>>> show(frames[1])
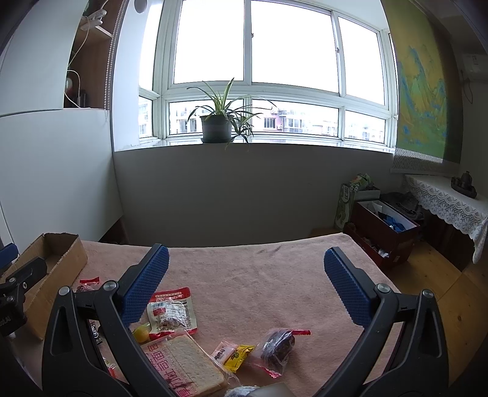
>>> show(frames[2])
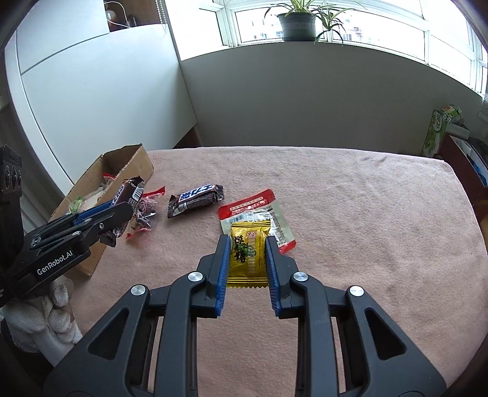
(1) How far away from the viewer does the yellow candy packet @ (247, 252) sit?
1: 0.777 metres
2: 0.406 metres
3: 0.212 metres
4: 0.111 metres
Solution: 4: 0.111 metres
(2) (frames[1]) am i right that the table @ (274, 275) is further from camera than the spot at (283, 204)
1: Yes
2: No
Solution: 2: No
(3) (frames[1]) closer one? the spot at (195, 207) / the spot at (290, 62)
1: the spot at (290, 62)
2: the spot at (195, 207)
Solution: 2: the spot at (195, 207)
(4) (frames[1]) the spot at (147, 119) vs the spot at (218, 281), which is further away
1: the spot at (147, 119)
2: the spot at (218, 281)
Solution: 1: the spot at (147, 119)
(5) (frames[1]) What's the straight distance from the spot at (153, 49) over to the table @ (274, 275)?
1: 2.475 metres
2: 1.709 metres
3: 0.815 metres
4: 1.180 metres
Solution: 2: 1.709 metres
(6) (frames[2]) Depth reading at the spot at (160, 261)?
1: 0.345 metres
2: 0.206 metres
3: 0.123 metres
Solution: 2: 0.206 metres
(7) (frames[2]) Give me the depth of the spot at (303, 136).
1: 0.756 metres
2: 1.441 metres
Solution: 1: 0.756 metres
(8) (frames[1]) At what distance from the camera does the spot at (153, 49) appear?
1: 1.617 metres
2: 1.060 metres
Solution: 2: 1.060 metres
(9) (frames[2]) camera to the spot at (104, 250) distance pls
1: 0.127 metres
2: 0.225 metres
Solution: 2: 0.225 metres
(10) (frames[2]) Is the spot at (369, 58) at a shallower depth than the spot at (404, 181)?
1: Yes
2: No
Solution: 2: No
